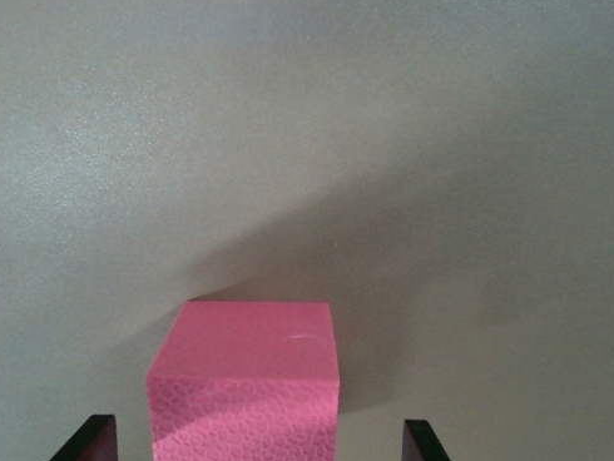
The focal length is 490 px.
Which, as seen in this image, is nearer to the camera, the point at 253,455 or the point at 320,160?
the point at 253,455

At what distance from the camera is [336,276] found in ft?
0.652

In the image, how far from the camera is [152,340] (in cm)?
20.5

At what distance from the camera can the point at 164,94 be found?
0.177 meters

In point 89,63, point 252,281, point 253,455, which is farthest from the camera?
point 252,281

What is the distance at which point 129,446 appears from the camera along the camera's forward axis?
221 mm

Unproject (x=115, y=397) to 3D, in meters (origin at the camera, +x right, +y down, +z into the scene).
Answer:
(-0.087, 0.076, 0.213)

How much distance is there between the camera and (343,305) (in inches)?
7.98

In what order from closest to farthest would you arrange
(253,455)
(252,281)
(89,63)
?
1. (253,455)
2. (89,63)
3. (252,281)

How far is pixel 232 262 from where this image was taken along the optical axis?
19.6 cm

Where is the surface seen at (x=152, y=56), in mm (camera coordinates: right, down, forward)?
(-55, -61, 173)

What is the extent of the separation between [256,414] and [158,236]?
82 millimetres

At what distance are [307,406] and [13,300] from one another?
136 mm

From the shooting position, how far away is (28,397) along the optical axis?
0.212 m

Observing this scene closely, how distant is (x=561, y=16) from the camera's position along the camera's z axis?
0.173 m

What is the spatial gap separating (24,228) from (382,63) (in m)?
0.152

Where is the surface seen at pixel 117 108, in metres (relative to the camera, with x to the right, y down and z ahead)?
(-0.070, -0.045, 0.178)

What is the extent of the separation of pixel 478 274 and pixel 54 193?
0.172 m

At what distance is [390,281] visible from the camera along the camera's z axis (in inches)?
7.87

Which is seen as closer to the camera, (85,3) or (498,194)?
(85,3)

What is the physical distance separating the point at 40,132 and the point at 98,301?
0.231ft

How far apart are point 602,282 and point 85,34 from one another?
221 millimetres
